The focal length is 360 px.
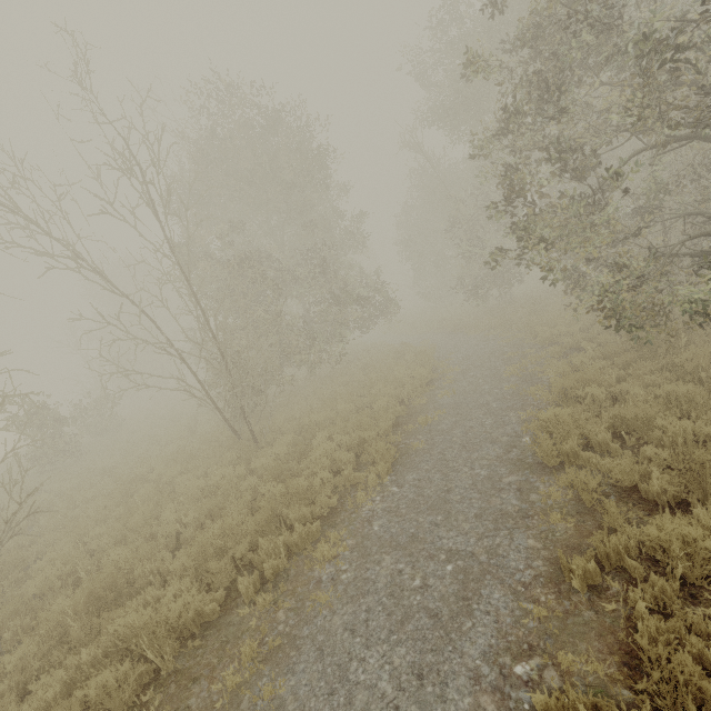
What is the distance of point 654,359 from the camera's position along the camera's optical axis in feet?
28.3

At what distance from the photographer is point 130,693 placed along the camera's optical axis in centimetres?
423

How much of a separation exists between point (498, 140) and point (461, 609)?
421 inches

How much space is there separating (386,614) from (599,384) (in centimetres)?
607

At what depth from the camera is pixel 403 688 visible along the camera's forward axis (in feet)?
11.5

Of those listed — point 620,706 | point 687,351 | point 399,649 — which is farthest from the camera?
point 687,351

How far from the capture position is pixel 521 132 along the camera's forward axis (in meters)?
8.45

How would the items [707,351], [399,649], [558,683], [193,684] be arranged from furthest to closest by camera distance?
[707,351] > [193,684] > [399,649] > [558,683]

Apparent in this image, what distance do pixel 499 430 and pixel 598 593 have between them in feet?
14.1

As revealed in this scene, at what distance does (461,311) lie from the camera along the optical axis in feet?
82.8

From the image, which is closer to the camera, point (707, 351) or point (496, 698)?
point (496, 698)

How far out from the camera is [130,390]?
3228 cm

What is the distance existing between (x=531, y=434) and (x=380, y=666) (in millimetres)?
5230

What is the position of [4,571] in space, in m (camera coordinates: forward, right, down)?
(7.43, -7.33, 4.52)

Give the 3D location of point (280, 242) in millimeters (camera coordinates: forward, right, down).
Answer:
(19859, -4189, -6299)

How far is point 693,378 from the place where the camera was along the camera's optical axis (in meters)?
7.08

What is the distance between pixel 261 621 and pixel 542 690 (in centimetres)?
344

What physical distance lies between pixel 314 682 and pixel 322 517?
9.83 feet

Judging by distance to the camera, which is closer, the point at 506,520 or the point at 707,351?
the point at 506,520

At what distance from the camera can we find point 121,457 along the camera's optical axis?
1448cm

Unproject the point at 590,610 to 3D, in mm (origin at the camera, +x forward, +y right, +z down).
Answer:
(3695, 2442, 2650)

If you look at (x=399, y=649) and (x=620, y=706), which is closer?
(x=620, y=706)

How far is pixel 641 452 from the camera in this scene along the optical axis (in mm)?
5598
